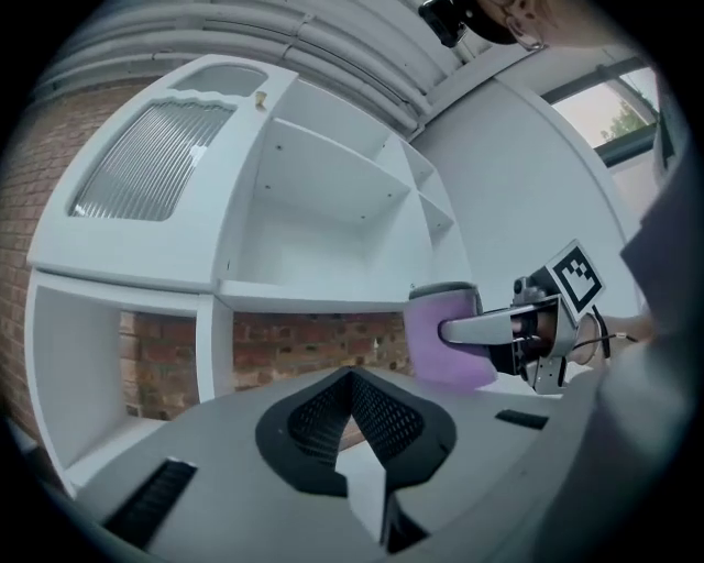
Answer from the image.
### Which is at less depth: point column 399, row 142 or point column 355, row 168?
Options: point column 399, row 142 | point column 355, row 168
point column 355, row 168

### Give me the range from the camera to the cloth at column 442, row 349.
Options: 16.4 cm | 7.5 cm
16.4 cm

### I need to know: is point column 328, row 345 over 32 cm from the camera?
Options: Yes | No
Yes

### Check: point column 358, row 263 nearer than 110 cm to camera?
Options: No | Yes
Yes

